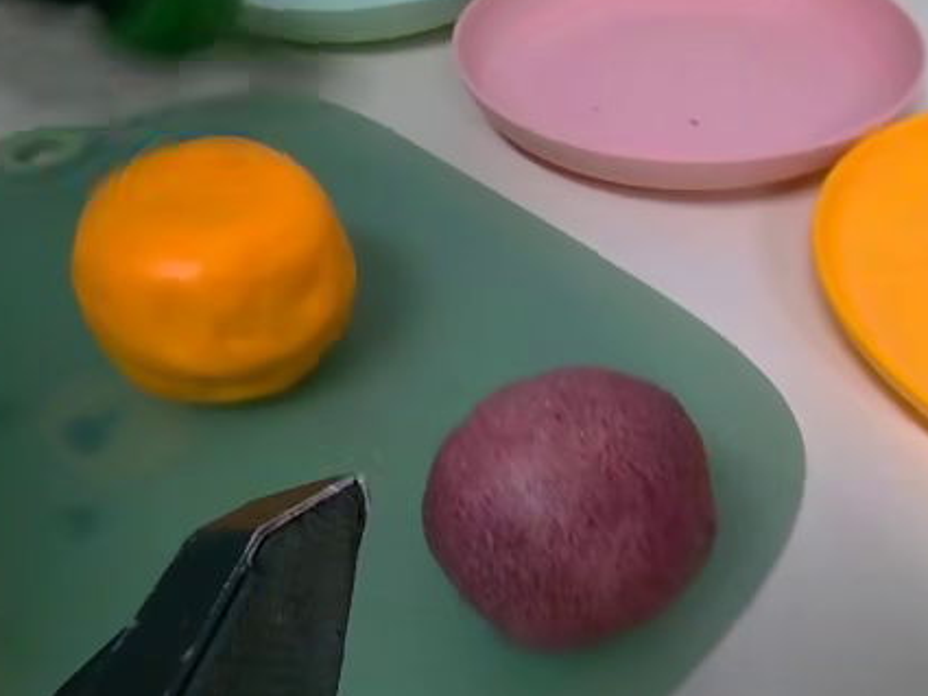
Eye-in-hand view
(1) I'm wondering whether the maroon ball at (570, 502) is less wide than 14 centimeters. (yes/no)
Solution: yes
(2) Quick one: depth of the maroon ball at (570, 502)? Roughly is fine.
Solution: roughly 17 centimeters
